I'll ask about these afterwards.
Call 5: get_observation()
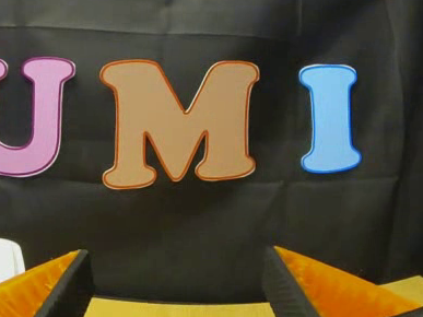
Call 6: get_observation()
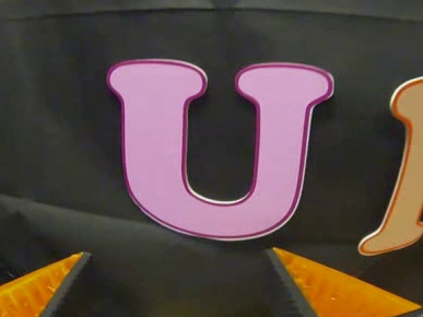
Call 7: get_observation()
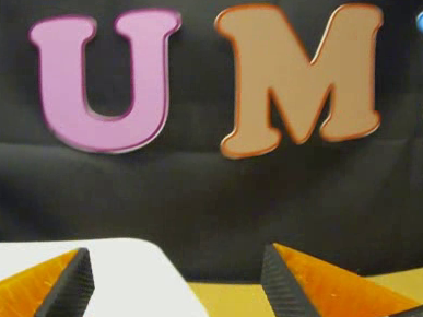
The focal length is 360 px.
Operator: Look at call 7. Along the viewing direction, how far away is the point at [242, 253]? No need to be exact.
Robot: Approx. 70 cm
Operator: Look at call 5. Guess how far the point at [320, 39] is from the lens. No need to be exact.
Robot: Approx. 71 cm
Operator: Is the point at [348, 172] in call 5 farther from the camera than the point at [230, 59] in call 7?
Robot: Yes
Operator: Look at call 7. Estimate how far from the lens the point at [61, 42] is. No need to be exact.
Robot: Approx. 58 cm
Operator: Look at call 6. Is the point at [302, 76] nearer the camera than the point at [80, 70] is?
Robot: Yes
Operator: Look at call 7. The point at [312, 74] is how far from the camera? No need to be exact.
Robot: Approx. 58 cm
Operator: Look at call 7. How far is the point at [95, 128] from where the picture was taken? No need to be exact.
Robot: Approx. 63 cm
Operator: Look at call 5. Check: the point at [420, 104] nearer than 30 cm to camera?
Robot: No
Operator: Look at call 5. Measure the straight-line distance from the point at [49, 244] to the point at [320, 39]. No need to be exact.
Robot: Approx. 80 cm
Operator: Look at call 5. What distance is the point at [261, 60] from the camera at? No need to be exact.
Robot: Approx. 71 cm
